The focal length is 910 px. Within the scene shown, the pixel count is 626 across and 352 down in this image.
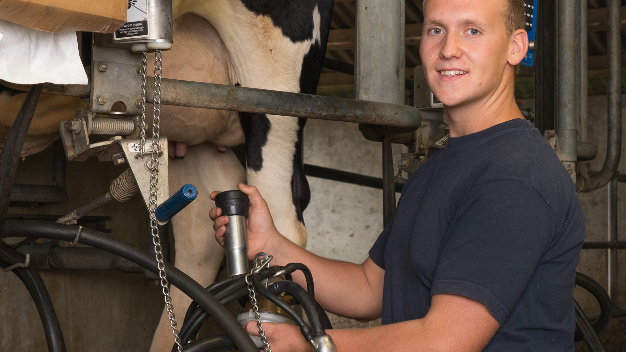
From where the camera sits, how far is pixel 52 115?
2298 millimetres

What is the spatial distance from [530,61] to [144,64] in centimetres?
136

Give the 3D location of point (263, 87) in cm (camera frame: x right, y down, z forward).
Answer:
(-13, -23, 233)

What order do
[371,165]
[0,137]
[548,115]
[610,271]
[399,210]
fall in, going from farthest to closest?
[371,165]
[610,271]
[548,115]
[0,137]
[399,210]

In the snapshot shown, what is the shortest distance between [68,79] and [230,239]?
1.22ft

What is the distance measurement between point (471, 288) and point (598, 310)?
592 cm

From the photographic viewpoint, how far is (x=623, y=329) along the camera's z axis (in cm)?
619

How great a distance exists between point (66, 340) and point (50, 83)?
1.79 metres

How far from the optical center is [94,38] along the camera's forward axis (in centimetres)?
143

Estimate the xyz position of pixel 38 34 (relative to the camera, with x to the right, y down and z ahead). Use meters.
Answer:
(-0.40, -0.21, 1.31)

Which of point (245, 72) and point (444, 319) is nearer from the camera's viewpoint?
point (444, 319)

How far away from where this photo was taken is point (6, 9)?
3.86 feet

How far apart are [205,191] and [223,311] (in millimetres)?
1484

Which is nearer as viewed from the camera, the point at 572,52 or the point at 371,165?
the point at 572,52

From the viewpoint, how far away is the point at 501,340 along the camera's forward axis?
1304 mm

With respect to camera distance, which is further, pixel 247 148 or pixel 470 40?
pixel 247 148

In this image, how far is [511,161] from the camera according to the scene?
4.29 ft

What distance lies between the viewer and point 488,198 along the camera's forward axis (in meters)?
1.28

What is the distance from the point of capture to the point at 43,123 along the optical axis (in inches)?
90.8

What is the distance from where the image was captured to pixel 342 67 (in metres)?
3.50

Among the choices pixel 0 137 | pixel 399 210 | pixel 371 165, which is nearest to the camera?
pixel 399 210

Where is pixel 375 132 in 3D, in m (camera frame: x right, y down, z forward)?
(0.15, -0.10, 2.16)

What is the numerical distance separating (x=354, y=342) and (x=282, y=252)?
35 cm
